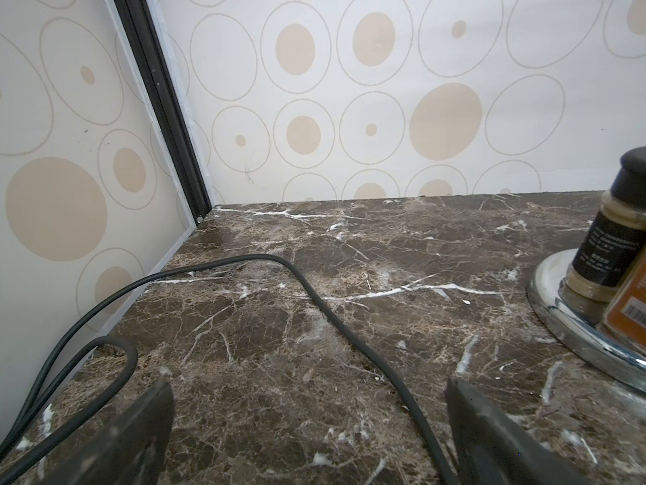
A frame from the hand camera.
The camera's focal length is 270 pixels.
**What's the distance from my viewpoint to pixel (345, 321)? Reply in plain English.**
Approximately 0.262 m.

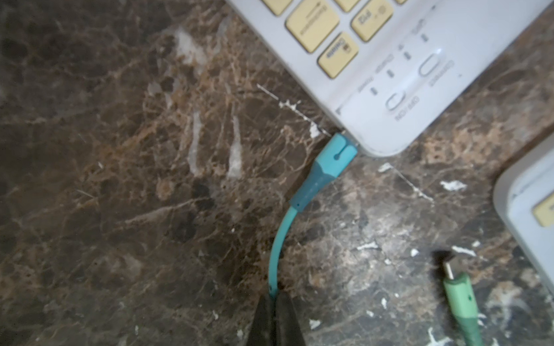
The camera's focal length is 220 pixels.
**What's the distance from my viewpoint to pixel (119, 210)? Reply in plain English.**
Approximately 0.093 m.

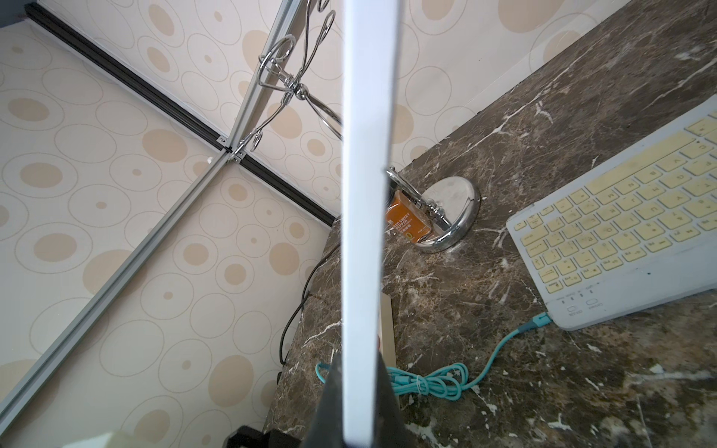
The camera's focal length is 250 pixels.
**What's the distance from my viewpoint to pixel (485, 112)? Reply in plain English.**
Approximately 0.530 m.

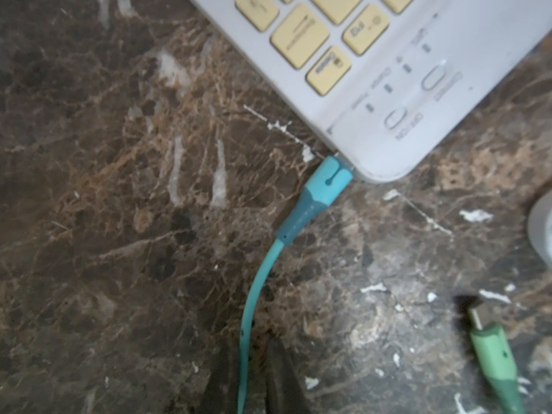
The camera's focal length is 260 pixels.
**What's the distance from my viewpoint to pixel (184, 180)? Reply in plain English.**
Approximately 0.095 m.

